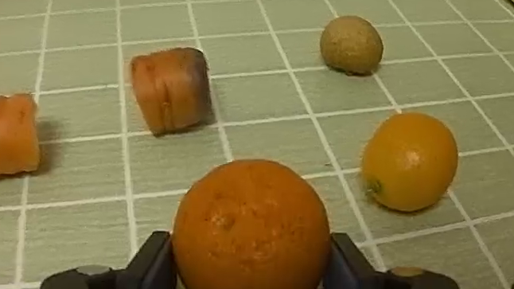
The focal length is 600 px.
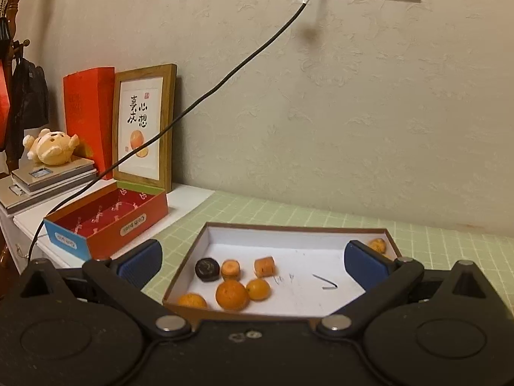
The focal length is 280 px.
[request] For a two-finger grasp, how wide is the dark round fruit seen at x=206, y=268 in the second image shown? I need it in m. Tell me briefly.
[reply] Something like 0.04 m.
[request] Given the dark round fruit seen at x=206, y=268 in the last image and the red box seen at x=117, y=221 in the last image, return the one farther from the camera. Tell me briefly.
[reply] The more distant is the red box.
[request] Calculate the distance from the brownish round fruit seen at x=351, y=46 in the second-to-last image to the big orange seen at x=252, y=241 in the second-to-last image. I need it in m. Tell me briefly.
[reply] approx 0.15 m
